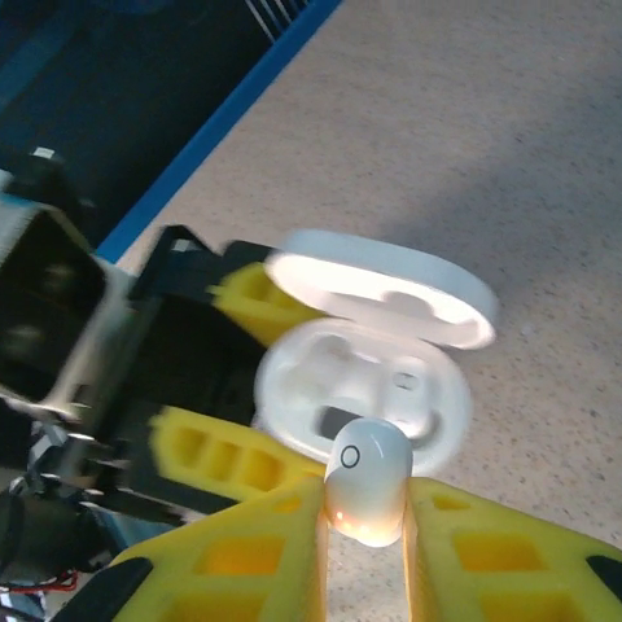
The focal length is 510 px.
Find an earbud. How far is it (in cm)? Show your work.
Pixel: (372, 454)
Opposite edges: (357, 540), (377, 418)
Apparent size = sqrt((377 - 357)^2 + (540 - 418)^2) = 124 px
Real size ≈ 2.2 cm
Depth = focal length * real size / apparent size = 510 * 2.2 / 124 = 9.0 cm
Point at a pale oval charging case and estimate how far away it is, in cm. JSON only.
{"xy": [398, 303], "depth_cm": 14.4}
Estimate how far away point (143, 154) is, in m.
0.651
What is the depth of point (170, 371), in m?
0.173
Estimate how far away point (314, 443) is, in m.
0.135
